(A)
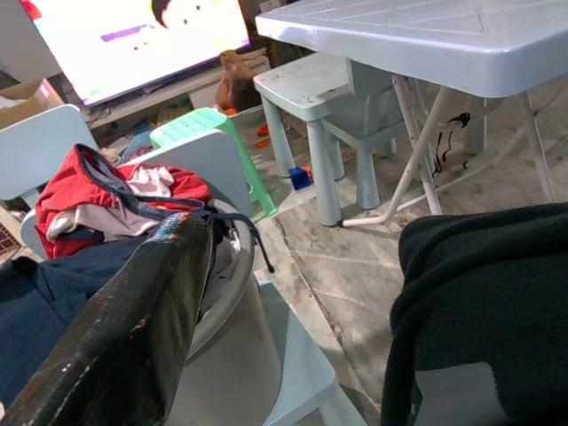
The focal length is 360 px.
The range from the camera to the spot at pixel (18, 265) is thirty-five centimetres.
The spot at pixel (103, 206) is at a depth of forty-three centimetres.
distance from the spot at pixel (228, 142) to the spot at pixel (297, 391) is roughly forty-four centimetres
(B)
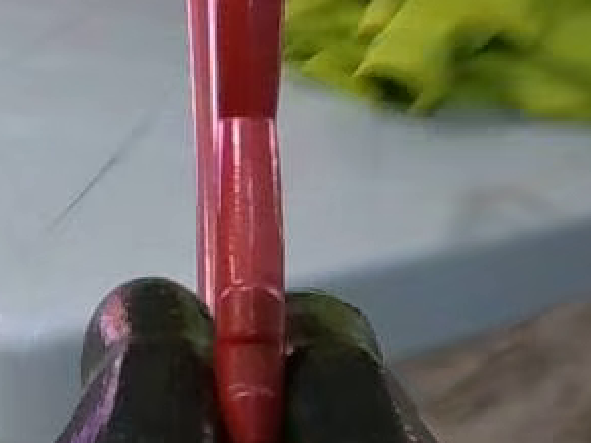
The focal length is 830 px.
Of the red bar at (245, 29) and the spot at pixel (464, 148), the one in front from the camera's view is the red bar at (245, 29).
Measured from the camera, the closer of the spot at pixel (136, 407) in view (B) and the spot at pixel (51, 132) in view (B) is the spot at pixel (136, 407) in view (B).
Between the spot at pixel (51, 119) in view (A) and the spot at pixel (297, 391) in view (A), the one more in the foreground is the spot at pixel (297, 391) in view (A).
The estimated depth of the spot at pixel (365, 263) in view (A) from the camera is one hundred thirteen centimetres.
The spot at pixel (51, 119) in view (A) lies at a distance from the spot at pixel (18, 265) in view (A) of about ninety-three centimetres.
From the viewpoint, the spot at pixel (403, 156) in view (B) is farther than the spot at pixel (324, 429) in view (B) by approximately thirty centimetres.
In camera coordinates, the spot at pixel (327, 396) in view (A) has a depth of sixty centimetres.
